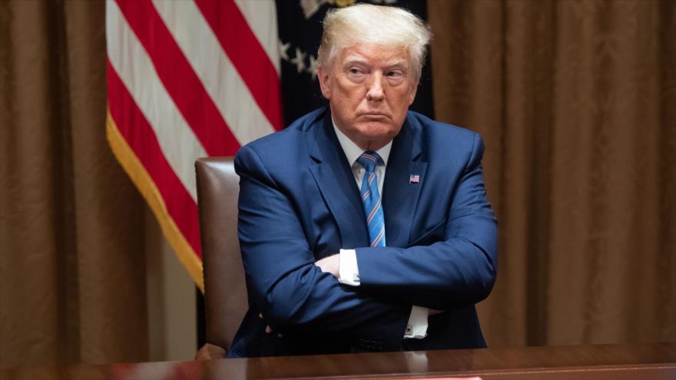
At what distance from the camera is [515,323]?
7.43 meters

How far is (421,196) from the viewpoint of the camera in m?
4.79

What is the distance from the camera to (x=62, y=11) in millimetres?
6910

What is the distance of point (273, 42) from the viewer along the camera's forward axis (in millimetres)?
6508

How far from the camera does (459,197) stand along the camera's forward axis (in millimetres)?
4828

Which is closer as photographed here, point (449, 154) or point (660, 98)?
point (449, 154)

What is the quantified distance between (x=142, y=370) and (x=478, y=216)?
1609mm

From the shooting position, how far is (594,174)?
293 inches

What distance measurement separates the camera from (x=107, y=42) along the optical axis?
21.2ft

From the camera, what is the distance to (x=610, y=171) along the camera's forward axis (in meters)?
7.39

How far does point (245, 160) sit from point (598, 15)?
288cm

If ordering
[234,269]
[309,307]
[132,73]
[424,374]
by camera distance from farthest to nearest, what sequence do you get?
[132,73] > [234,269] > [309,307] > [424,374]

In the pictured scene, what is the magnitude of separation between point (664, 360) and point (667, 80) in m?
4.16

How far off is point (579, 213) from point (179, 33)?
2.10 metres

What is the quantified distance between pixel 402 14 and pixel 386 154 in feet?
1.37

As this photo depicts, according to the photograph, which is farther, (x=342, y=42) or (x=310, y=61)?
(x=310, y=61)

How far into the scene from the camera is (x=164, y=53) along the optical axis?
6.40 metres

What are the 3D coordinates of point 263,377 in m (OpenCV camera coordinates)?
(-0.15, 0.37, 3.27)

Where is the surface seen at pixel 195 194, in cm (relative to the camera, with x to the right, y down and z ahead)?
(-56, 2, 647)

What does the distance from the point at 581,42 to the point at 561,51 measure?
3.7 inches

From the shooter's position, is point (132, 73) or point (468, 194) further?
point (132, 73)

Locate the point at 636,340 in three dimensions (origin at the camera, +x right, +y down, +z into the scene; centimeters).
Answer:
(140, 71, 777)

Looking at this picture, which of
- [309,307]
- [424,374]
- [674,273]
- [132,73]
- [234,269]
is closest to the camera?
[424,374]
